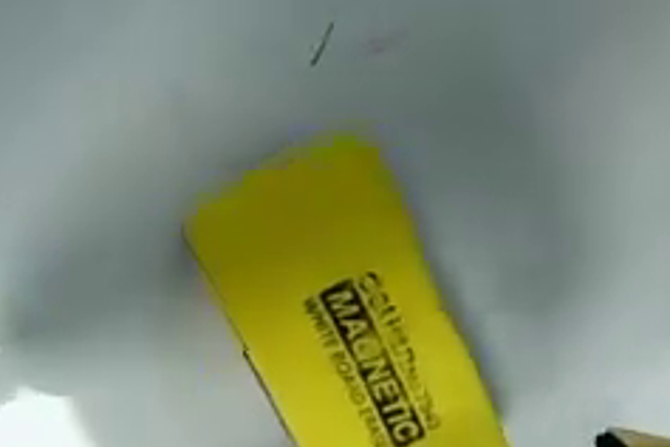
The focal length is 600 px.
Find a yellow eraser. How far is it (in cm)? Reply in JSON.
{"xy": [309, 253], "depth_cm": 13.8}
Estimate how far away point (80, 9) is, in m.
0.162
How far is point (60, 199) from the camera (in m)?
0.157
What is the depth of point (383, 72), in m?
0.169
